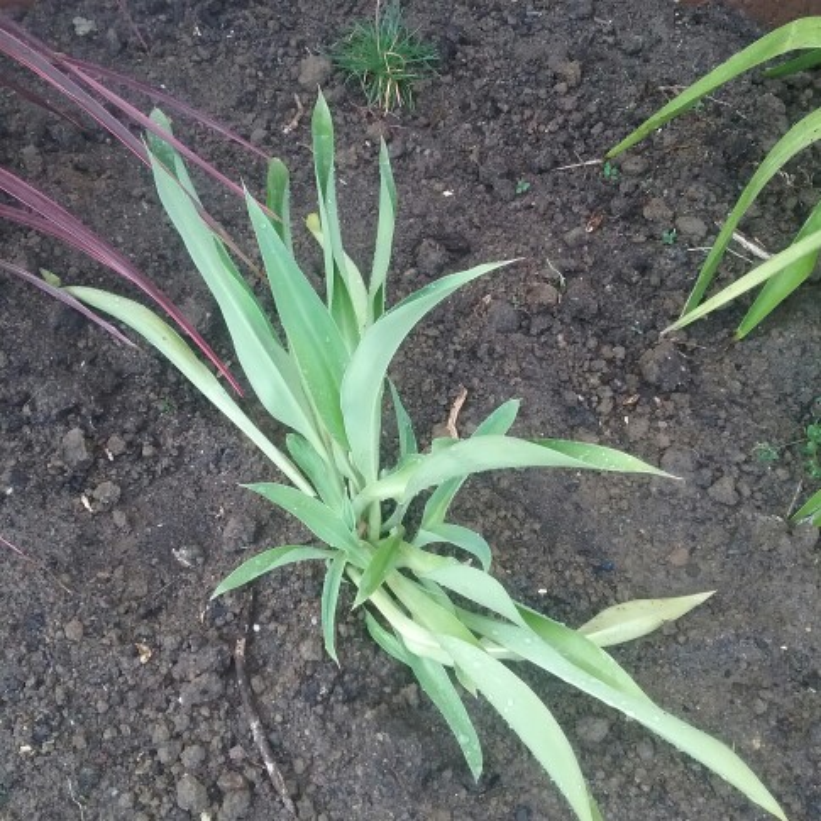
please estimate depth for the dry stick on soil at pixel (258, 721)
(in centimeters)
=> 104.8 centimeters
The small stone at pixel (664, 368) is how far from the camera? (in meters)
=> 1.199 meters
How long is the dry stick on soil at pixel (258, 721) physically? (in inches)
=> 5.7 inches
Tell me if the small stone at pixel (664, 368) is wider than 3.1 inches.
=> no
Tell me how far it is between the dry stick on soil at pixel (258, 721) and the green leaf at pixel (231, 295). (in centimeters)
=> 29.1 centimeters
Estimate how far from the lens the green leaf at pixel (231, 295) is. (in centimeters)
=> 101.1 centimeters
